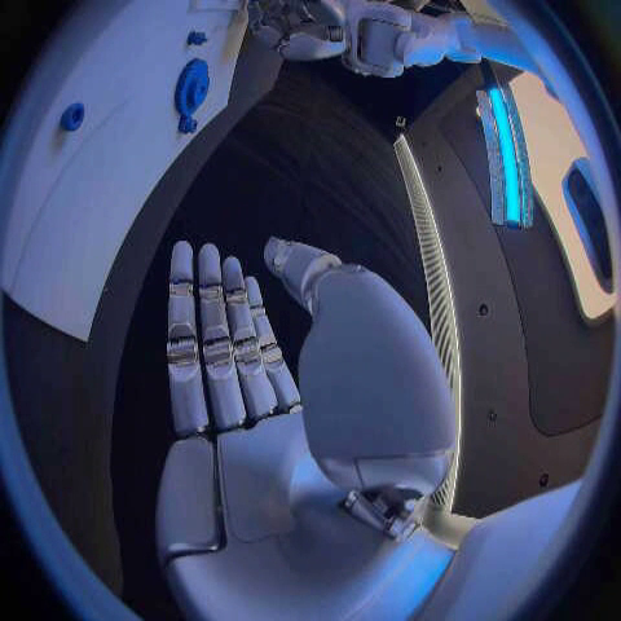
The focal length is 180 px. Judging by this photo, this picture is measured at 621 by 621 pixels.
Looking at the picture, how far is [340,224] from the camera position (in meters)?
1.00

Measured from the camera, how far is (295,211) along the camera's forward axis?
0.85m

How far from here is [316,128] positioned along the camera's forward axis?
3.580ft

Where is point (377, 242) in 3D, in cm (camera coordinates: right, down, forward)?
(50.7, -38.5, 115.9)

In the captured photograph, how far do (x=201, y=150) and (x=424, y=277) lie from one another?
1868mm

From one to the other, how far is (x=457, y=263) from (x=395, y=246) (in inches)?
25.18

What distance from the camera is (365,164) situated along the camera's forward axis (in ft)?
4.37

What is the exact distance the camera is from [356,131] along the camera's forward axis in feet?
4.70

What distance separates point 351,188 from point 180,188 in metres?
1.18

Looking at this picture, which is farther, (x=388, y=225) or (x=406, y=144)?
(x=406, y=144)

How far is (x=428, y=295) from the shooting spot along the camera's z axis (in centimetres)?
143.6

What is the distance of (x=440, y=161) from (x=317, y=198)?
170.1 centimetres

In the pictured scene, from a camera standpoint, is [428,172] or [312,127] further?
[428,172]

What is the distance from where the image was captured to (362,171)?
4.198 feet

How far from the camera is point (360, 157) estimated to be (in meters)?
1.32

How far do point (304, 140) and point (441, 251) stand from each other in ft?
4.78

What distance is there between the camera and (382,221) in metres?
1.26

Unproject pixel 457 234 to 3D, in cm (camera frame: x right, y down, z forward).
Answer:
(139.6, -55.5, 120.4)

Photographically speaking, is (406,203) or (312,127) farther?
(406,203)

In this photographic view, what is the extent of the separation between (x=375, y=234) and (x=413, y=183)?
1265 millimetres

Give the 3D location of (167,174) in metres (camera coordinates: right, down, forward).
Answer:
(-0.195, -0.153, 0.170)
